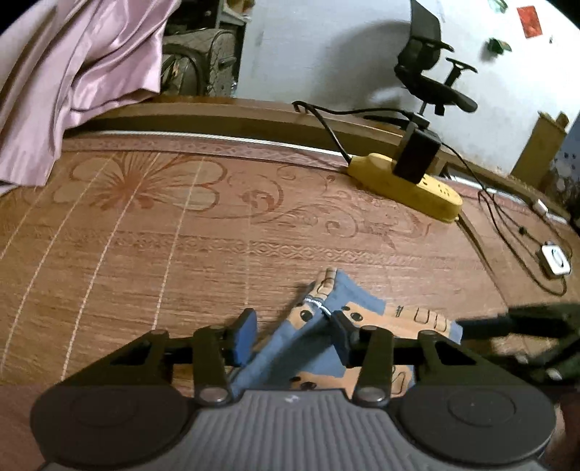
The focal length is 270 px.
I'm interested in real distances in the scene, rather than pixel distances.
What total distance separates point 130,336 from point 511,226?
0.559m

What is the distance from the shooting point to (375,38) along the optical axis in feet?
4.330

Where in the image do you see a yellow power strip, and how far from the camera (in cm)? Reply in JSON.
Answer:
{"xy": [406, 184], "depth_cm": 30.8}

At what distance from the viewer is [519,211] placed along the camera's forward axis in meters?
0.423

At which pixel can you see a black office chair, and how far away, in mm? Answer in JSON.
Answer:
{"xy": [436, 89], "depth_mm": 1147}

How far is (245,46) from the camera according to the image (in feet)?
4.484

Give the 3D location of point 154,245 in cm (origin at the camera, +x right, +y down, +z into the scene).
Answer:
(-11.1, -0.4, 19.4)

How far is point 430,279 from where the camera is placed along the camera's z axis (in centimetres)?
23.8

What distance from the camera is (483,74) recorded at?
1.370 meters

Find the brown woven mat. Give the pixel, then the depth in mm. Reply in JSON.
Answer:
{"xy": [145, 253], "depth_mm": 186}

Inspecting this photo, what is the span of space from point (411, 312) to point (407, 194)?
0.190 meters

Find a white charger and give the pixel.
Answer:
(554, 258)

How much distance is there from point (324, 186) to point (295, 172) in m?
0.039

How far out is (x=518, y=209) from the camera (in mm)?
426

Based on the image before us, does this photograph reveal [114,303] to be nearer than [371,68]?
Yes

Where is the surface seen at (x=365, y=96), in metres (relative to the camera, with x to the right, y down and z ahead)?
(0.519, -1.100, 1.639)

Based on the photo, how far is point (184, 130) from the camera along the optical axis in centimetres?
33.1

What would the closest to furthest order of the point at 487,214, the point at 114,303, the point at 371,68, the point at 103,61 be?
the point at 114,303
the point at 103,61
the point at 487,214
the point at 371,68

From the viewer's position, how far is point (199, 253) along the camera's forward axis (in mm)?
200

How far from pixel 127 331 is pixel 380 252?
22.3 centimetres

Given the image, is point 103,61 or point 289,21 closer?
point 103,61

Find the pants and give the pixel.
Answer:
[326,325]
